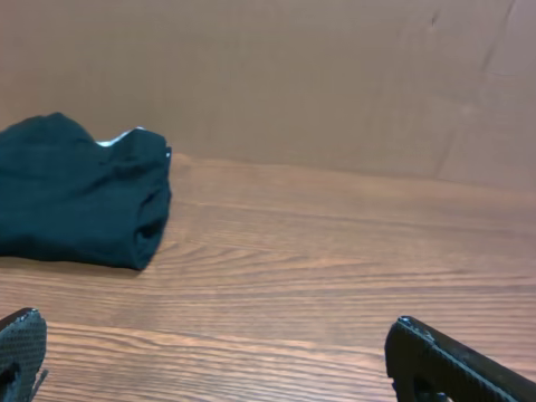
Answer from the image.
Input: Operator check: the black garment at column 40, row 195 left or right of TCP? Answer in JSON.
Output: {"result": "left"}
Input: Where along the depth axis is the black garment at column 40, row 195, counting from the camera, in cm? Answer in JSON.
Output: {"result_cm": 39.0}
